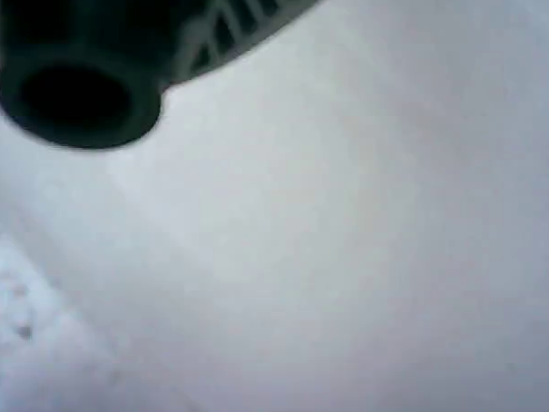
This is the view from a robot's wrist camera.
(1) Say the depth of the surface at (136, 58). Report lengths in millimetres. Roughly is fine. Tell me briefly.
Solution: It's 172 millimetres away.
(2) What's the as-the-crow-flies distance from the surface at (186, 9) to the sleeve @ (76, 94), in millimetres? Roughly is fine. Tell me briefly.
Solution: Around 62 millimetres, point to point.
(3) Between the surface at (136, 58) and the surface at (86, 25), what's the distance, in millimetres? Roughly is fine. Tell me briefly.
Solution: It comes to 24 millimetres.
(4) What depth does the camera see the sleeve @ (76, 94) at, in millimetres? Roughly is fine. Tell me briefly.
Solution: The depth is 181 millimetres.
